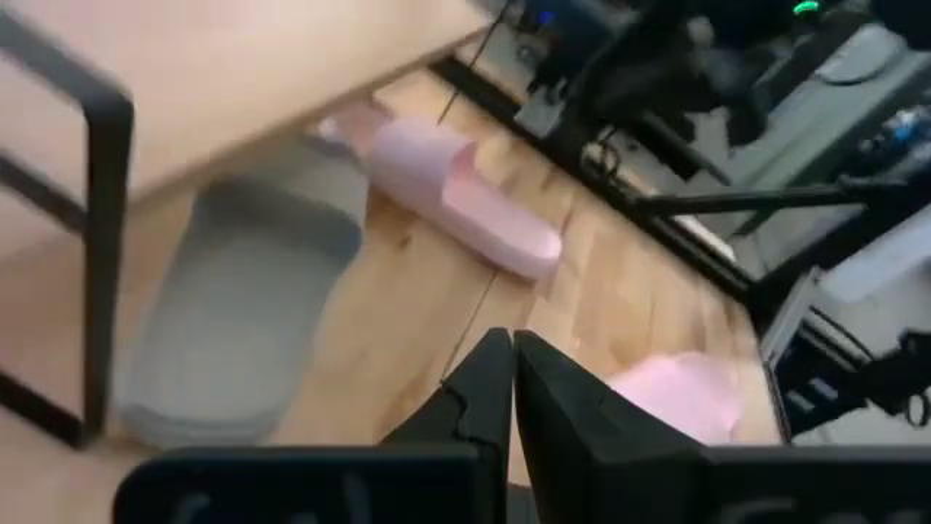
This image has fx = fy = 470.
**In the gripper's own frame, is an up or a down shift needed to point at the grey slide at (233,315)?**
down

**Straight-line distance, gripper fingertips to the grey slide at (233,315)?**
22.4 cm

